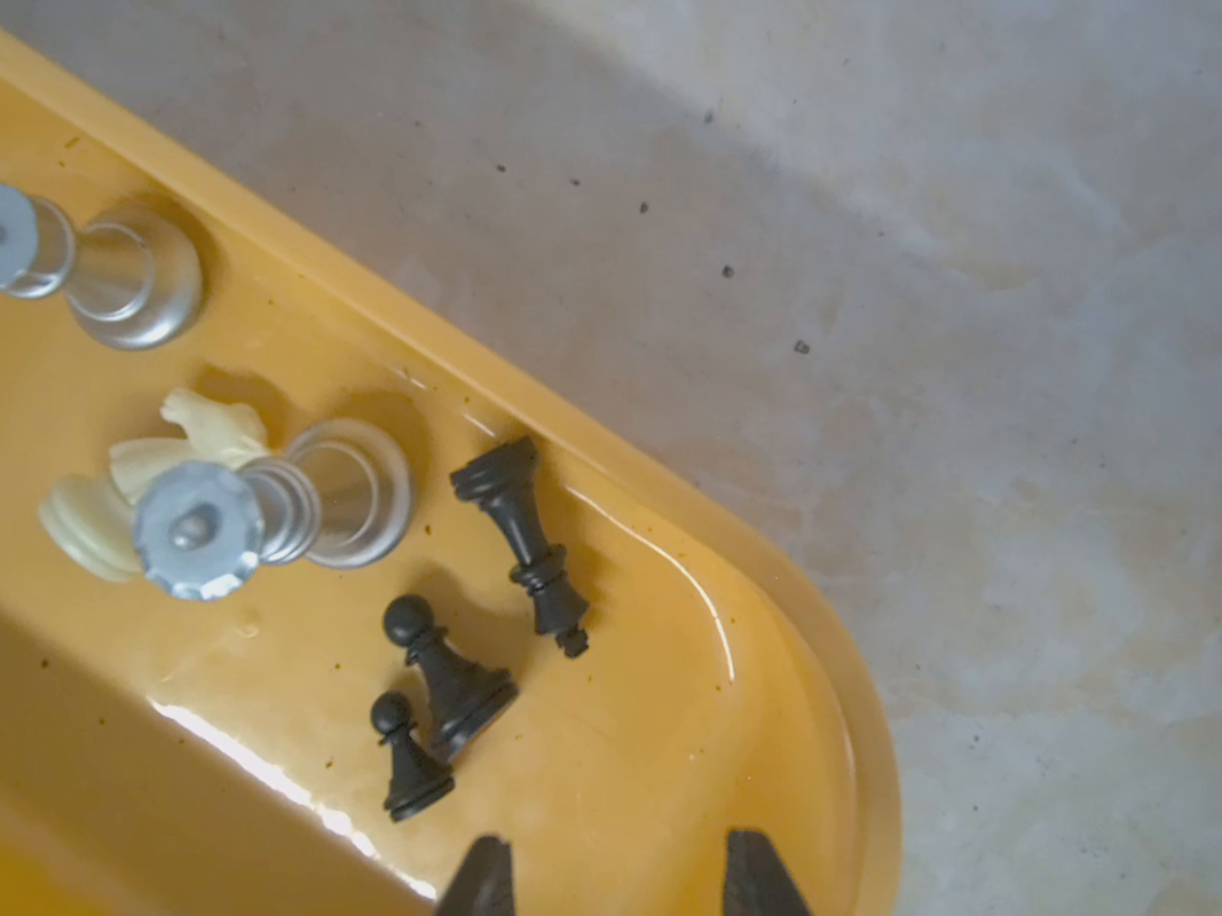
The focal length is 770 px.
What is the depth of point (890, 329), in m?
0.178
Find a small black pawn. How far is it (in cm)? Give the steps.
Pixel: (471, 691)
Edges: (382, 624), (485, 727)
Apparent size = √((485 − 382)² + (727 − 624)²) = 146 px
True size ≈ 3.2 cm
Depth = focal length × true size / apparent size = 770 × 3.2 / 146 = 16.9 cm
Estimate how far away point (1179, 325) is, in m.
0.176
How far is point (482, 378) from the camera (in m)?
0.115
